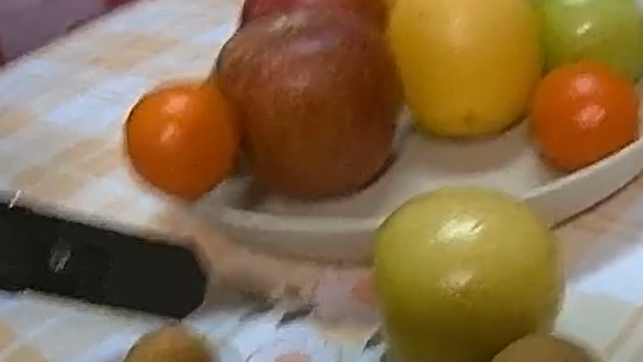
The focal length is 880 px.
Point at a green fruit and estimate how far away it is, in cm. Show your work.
Pixel: (465, 263)
Edge pixels: (378, 304), (561, 267)
Size in pixels = √((561 - 378)² + (304 - 267)²) = 187 px
Actual size ≈ 4.3 cm
Distance from the camera = focal length × actual size / size in pixels = 880 × 4.3 / 187 = 20.2 cm
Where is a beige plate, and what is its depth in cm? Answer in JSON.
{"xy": [314, 231], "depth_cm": 24.0}
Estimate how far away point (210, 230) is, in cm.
30.4
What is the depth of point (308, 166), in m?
0.276
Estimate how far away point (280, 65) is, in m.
0.264
